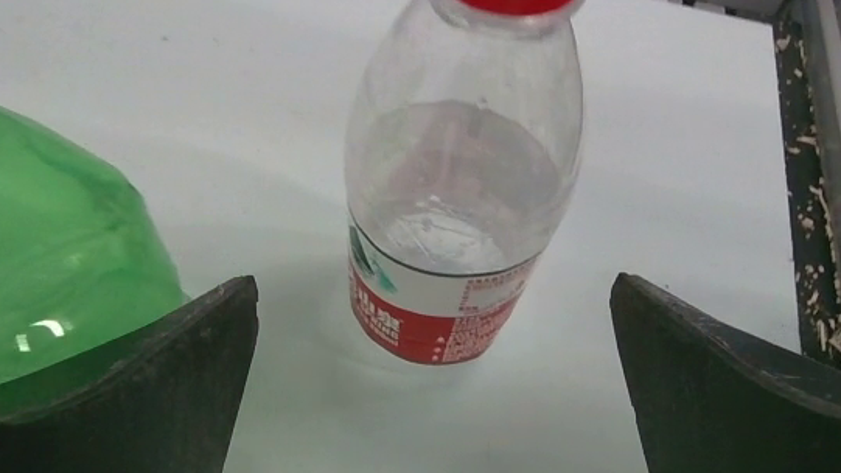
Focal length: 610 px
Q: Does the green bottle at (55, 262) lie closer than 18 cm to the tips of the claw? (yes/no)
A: Yes
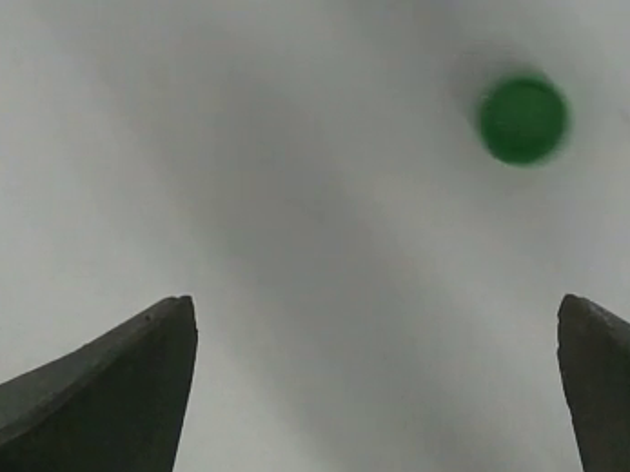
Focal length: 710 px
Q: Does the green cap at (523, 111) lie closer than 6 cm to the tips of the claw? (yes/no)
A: No
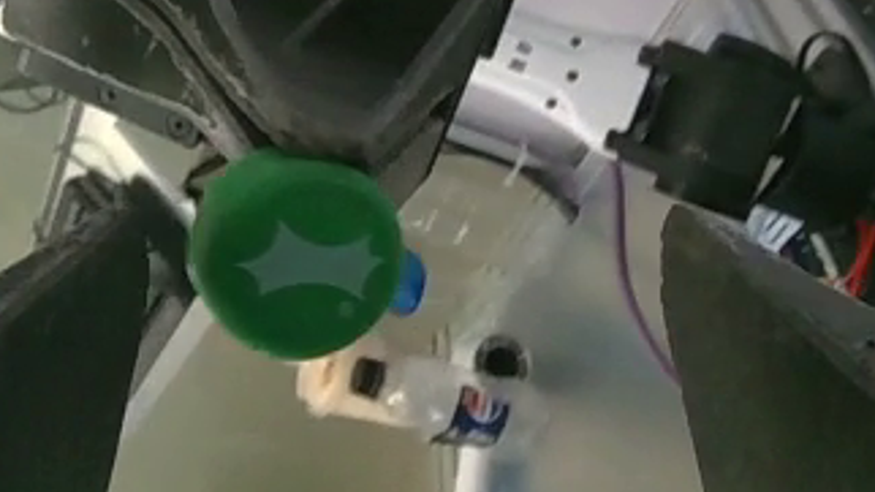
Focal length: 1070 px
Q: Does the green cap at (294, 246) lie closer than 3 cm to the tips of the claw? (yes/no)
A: Yes
